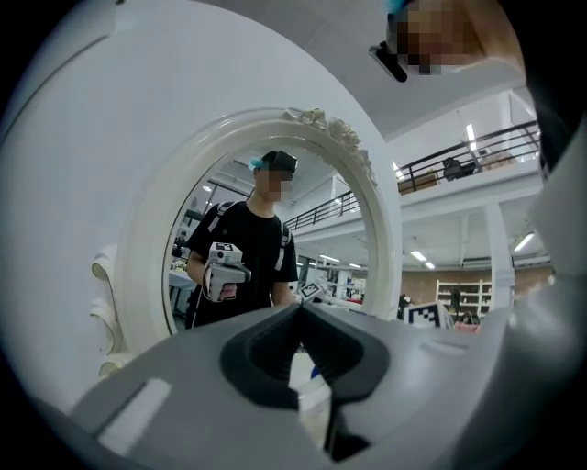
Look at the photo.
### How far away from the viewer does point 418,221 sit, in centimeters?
Point 418,221 lies at roughly 209 cm from the camera.

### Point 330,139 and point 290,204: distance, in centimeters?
Point 330,139 and point 290,204 are 584 cm apart.

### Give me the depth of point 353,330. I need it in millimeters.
Along the camera's viewing axis, point 353,330 is 62 mm out.

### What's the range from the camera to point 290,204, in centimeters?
Seen from the camera, point 290,204 lies at a depth of 600 cm.

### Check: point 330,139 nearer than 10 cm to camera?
No.

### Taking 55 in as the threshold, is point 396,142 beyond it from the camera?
Yes.

